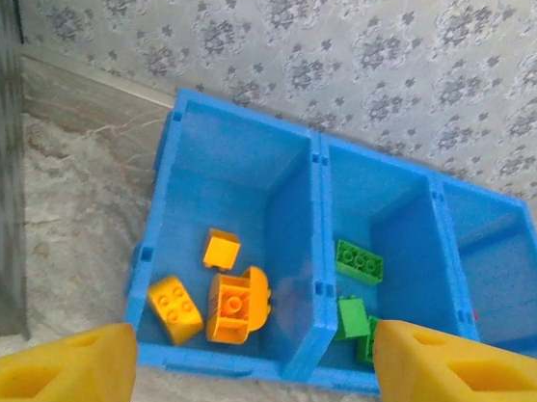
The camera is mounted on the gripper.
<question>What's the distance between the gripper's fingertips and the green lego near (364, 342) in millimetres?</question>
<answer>356</answer>
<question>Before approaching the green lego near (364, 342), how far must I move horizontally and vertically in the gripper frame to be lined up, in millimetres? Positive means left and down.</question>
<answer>[-121, 241]</answer>
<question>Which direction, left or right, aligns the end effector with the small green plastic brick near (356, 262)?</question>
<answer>right</answer>
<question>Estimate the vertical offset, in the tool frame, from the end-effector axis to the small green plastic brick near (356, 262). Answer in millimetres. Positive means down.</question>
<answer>189</answer>
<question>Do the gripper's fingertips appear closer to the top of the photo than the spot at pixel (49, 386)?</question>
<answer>yes</answer>
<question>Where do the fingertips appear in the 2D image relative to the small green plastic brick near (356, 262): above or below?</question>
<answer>below</answer>
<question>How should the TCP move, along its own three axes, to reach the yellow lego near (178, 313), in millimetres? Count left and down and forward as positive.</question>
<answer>[68, 174, 202]</answer>
